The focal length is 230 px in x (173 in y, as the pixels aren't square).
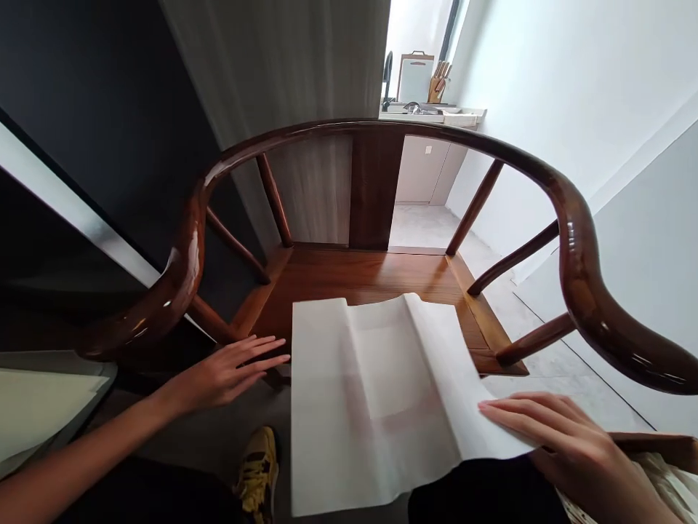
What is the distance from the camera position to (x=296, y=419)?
1.064ft

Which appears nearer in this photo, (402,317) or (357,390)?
(357,390)

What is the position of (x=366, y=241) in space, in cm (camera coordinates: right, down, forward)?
(5.3, -8.5, 70.4)

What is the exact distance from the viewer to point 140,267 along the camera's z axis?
0.370 metres

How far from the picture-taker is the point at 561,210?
1.219 ft

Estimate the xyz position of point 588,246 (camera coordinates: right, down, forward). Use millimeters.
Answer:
(328, -28, 313)

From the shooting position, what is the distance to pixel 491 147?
0.461m

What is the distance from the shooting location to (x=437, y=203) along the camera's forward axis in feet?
7.183

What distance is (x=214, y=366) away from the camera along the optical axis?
327mm

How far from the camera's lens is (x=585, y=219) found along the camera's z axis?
344 mm

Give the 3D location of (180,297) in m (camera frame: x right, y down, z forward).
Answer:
(-0.201, 0.056, 0.277)

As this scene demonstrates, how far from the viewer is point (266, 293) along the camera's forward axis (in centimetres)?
55.9

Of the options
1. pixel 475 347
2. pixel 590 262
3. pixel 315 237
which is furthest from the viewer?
pixel 315 237

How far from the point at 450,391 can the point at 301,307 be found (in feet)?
0.998

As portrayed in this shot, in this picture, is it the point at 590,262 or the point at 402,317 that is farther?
the point at 402,317

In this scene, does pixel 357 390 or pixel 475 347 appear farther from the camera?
pixel 475 347

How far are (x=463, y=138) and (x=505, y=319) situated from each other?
1.170 meters

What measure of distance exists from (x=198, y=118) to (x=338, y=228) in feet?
1.604

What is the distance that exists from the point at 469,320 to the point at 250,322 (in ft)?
1.558

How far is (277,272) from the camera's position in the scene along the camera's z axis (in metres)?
0.624

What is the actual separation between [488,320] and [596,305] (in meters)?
0.265

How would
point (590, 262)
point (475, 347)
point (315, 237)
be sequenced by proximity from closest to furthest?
point (590, 262) → point (475, 347) → point (315, 237)

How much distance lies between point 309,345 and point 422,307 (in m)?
0.246
